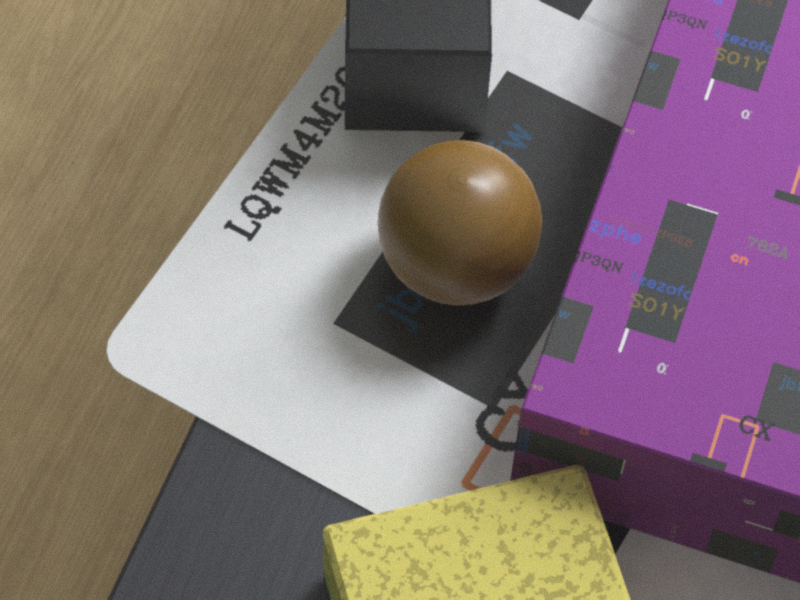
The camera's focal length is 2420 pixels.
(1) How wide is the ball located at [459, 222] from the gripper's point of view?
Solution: 5.5 cm
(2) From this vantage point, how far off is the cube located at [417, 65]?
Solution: 84.8 cm
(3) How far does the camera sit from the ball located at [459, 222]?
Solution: 80.6 cm
